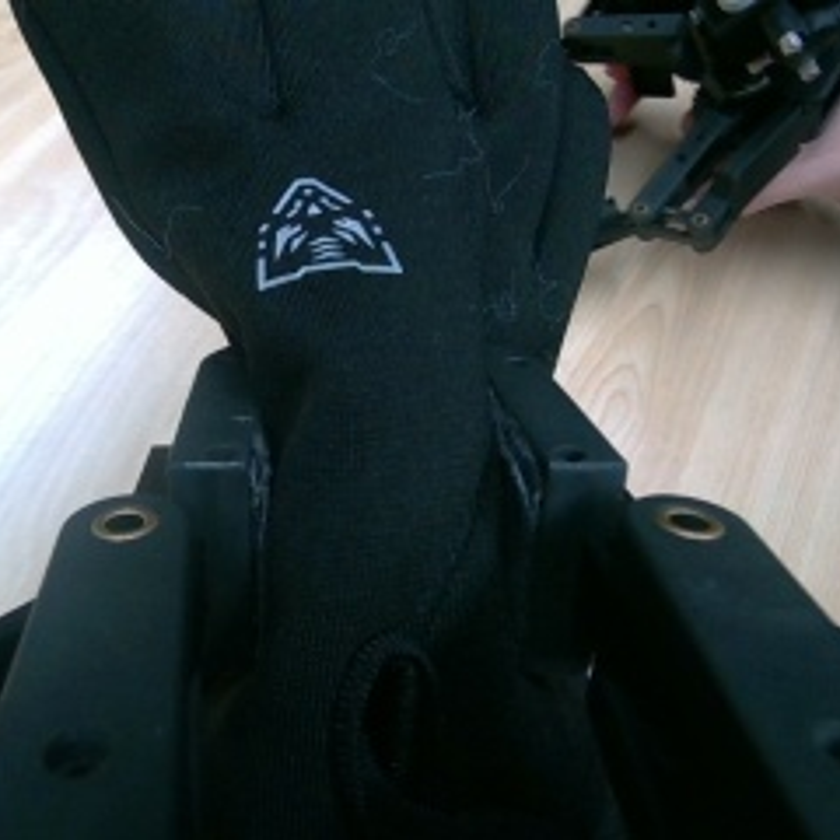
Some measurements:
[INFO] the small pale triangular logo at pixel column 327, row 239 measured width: 1.5 cm.
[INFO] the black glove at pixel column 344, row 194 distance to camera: 10.0 cm.
